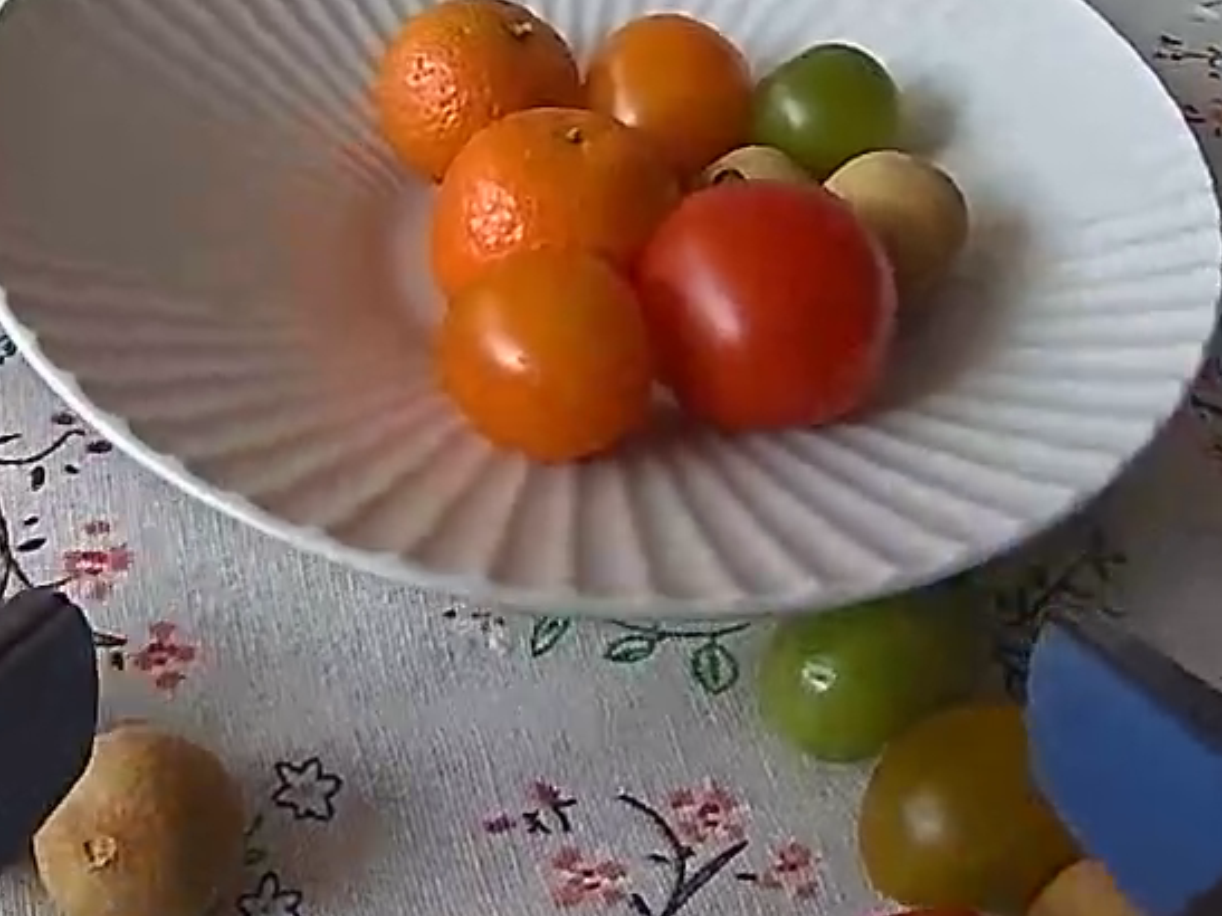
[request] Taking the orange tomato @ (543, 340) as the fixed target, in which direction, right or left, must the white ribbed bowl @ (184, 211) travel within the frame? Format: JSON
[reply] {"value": "right"}
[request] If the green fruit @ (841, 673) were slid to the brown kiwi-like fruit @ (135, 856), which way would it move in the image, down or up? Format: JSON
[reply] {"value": "down"}
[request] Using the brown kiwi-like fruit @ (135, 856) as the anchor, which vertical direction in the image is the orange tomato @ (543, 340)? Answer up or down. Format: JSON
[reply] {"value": "up"}
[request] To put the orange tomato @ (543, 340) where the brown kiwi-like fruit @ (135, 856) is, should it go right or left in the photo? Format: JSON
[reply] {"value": "left"}
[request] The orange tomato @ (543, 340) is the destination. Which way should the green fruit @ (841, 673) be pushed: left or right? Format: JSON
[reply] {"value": "left"}
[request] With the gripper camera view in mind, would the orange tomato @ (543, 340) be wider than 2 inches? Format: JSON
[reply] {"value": false}
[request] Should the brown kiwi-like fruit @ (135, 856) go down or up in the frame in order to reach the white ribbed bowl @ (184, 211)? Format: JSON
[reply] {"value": "up"}
